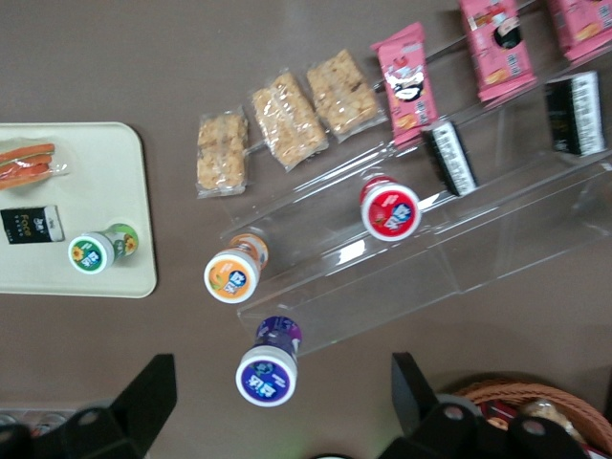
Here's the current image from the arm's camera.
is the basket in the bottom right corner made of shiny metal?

no, it looks like brown wicker

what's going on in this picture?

a robot's gripper is over a table with small snack packets and round-lidded containers, some on a tray at the left and others on or around a clear plastic stand.

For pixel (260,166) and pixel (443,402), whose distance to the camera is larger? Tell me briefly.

In this photo, of pixel (260,166) and pixel (443,402), the more distant one is pixel (260,166).

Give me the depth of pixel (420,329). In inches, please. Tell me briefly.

Along the camera's viewing axis, pixel (420,329) is 21.9 inches out.

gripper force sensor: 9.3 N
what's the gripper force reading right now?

the gripper force sensor reads 9.3 N.

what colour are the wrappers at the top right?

pink

